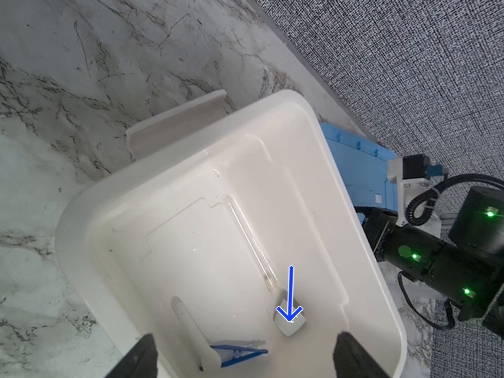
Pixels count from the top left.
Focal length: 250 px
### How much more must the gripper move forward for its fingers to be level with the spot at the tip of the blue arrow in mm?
Roughly 214 mm

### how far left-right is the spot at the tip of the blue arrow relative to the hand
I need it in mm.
Right by 73 mm

